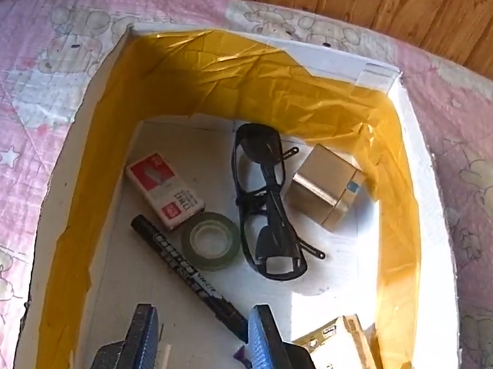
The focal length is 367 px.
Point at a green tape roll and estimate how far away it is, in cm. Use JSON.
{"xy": [211, 239], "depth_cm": 28.4}
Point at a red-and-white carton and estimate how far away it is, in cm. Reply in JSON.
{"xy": [165, 189], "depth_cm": 29.1}
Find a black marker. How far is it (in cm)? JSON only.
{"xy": [190, 270], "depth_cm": 26.5}
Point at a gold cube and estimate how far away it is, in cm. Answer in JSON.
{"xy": [325, 193], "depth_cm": 26.4}
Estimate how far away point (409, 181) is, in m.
0.22
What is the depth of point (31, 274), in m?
0.16
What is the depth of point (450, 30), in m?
0.39
